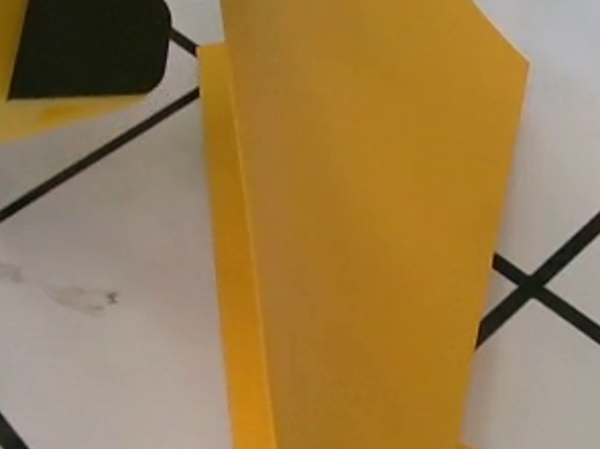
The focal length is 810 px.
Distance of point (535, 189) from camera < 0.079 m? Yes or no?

No

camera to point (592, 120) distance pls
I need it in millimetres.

202 mm

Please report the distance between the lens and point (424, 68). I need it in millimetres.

173 mm

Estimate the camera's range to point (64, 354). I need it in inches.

6.5 in

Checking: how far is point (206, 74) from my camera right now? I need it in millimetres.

219 mm

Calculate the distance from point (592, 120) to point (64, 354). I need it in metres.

0.137 m

